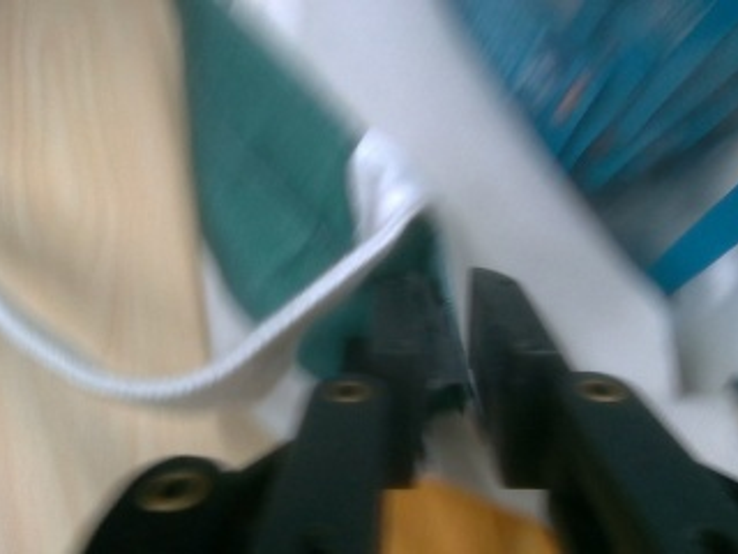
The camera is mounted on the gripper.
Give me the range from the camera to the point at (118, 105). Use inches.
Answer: The camera is separated from the point at (118, 105) by 8.6 in.
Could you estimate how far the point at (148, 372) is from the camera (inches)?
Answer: Seen from the camera, the point at (148, 372) lies at a depth of 6.5 in.
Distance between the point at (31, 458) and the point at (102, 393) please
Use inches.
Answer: The distance separating the point at (31, 458) and the point at (102, 393) is roughly 1.0 in.
